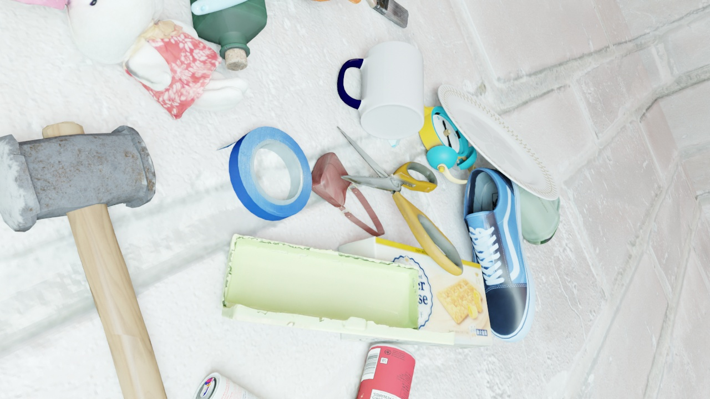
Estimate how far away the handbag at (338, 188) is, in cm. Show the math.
Edges: (322, 154), (378, 236)
Actual size parallel to the image plane: about 11.2 cm
Size in pixels = sqrt((378 - 322)^2 + (236 - 154)^2) = 99 px
Focal length: about 510 px
Depth = focal length * actual size / size in pixels = 510 * 11.2 / 99 = 57.7 cm
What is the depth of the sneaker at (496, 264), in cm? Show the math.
Edges: (483, 168), (514, 341)
Actual size parallel to the image plane: about 24.0 cm
Size in pixels = sqrt((514 - 483)^2 + (341 - 168)^2) = 176 px
Depth = focal length * actual size / size in pixels = 510 * 24.0 / 176 = 69.5 cm
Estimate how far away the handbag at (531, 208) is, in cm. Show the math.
Edges: (517, 185), (533, 244)
Actual size parallel to the image plane: about 10.4 cm
Size in pixels = sqrt((533 - 517)^2 + (244 - 185)^2) = 61 px
Depth = focal length * actual size / size in pixels = 510 * 10.4 / 61 = 87.0 cm
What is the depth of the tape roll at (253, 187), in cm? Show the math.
Edges: (269, 126), (270, 220)
Actual size parallel to the image plane: about 9.4 cm
Size in pixels = sqrt((270 - 269)^2 + (220 - 126)^2) = 94 px
Depth = focal length * actual size / size in pixels = 510 * 9.4 / 94 = 51.0 cm
